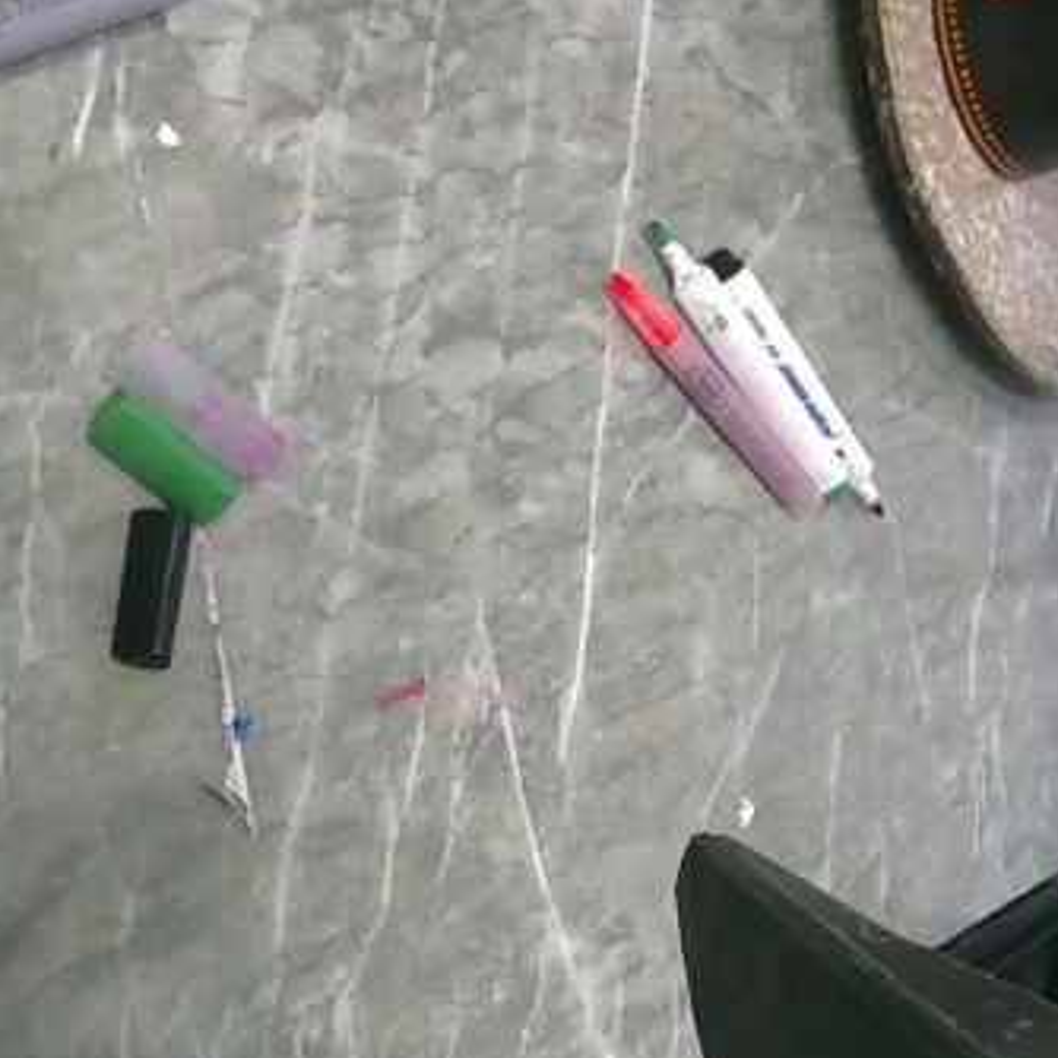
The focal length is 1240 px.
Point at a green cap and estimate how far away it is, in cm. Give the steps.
Location: (131, 432)
Opposite edges: (99, 407), (225, 508)
Size in pixels = sqrt((225 - 99)^2 + (508 - 407)^2) = 161 px
Physical size: about 3.1 cm
Distance = focal length * physical size / size in pixels = 1240 * 3.1 / 161 = 23.9 cm
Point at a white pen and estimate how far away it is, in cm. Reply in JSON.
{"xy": [730, 270], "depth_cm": 36.6}
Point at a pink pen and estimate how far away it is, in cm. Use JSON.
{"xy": [679, 353], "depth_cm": 35.0}
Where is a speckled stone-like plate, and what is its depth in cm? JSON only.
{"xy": [1053, 264], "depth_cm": 51.2}
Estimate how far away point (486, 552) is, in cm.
31.0
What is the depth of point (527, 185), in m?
0.327
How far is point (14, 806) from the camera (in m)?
0.231
